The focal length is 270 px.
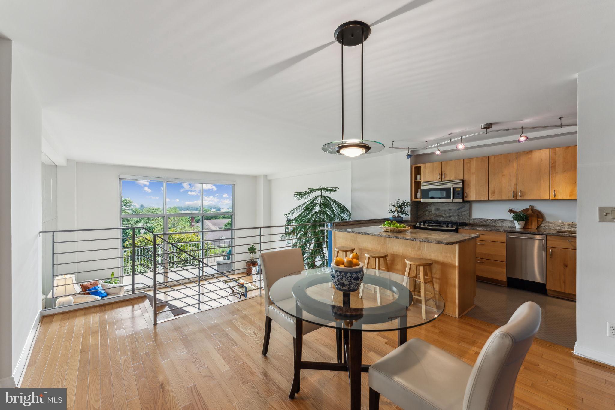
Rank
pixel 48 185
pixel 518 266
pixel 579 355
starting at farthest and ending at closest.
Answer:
1. pixel 48 185
2. pixel 518 266
3. pixel 579 355

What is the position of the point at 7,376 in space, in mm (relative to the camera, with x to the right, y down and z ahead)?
(-1955, 1117, 1744)

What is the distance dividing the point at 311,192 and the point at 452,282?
14.4 feet

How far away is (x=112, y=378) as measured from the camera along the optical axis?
1.88 m

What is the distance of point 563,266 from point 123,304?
5471 millimetres

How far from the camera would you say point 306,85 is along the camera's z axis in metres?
2.38

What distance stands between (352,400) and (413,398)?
0.36 metres

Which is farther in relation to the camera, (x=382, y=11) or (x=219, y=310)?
(x=219, y=310)

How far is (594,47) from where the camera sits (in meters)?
1.80

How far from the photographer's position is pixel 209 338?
2426 millimetres

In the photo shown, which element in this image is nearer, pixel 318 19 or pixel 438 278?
pixel 318 19

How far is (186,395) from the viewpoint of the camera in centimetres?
172

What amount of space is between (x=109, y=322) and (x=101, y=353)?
67cm

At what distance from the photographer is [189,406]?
163 centimetres

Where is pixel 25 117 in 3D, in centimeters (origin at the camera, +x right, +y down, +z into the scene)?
(-225, -70, 213)

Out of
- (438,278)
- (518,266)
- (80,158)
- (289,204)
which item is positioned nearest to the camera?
(438,278)

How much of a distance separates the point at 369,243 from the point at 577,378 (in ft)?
7.37

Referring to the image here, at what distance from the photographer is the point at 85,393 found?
1739 mm

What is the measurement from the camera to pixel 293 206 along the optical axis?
7902 mm

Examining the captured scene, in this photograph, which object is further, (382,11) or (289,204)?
(289,204)

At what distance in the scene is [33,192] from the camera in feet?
8.03

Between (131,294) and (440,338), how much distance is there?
11.8ft

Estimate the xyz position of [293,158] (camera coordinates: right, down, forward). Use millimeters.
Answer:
(-315, -1023, 5922)
